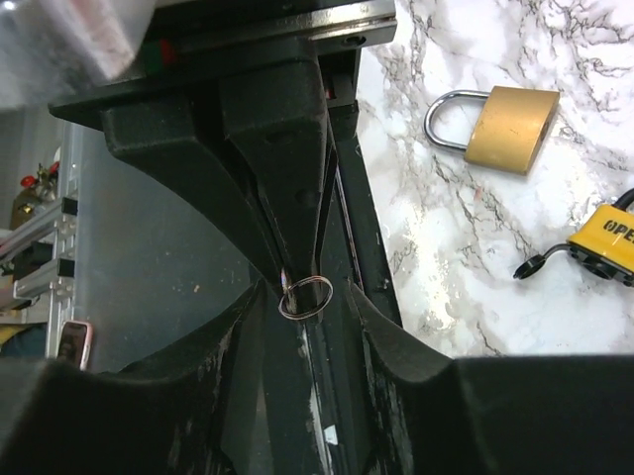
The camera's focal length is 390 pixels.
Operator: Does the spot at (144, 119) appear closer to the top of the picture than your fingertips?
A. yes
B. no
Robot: A
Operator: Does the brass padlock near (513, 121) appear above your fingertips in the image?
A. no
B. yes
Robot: B
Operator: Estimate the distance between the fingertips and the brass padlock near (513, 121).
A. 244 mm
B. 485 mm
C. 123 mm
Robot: A
